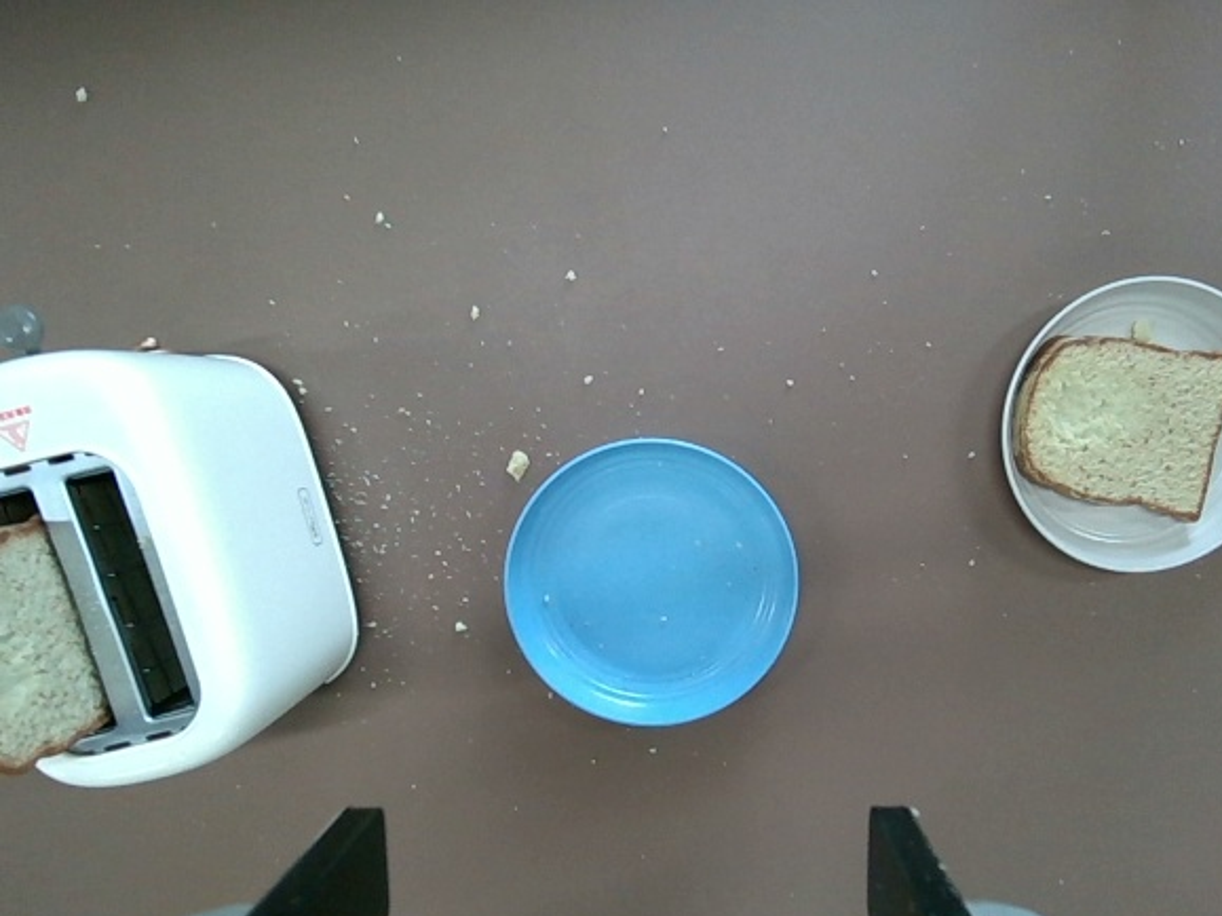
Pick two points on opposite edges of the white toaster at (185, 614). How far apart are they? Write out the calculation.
Actual span ≈ 21.2 cm
Opposite edges: (145, 353), (208, 759)
Span in pixels = √((208 - 145)² + (759 - 353)²) = 411 px
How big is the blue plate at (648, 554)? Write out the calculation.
Actual span ≈ 19.7 cm
Opposite edges: (505, 582), (796, 582)
Span in pixels = 796 - 505 = 291 px
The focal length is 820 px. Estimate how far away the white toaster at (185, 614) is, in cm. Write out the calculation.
Distance = focal length · actual span / span in pixels = 820 · 21.2 / 411 = 42.3 cm
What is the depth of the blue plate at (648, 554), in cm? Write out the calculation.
Distance = focal length · actual span / span in pixels = 820 · 19.7 / 291 = 55.5 cm
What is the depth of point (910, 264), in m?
0.55
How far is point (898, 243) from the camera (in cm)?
54.6
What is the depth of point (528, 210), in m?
0.54
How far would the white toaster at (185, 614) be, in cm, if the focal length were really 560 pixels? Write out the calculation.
Distance = focal length · actual span / span in pixels = 560 · 21.2 / 411 = 28.9 cm
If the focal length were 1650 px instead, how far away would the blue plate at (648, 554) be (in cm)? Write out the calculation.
Distance = focal length · actual span / span in pixels = 1650 · 19.7 / 291 = 111.7 cm
